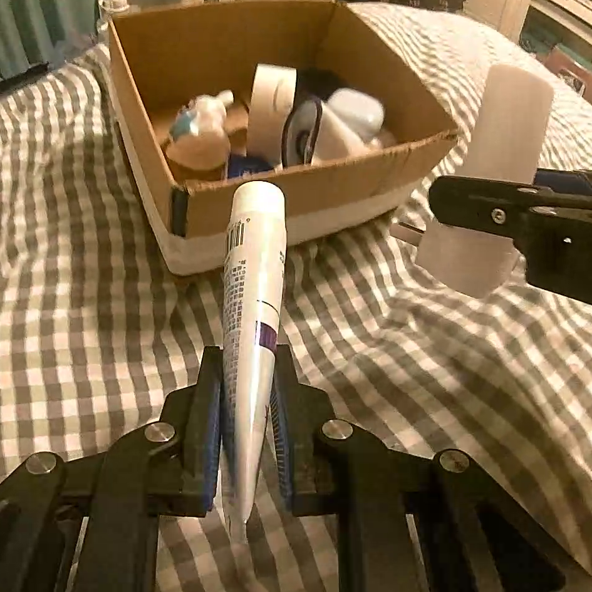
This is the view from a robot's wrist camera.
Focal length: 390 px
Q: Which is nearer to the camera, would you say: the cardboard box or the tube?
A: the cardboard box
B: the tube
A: B
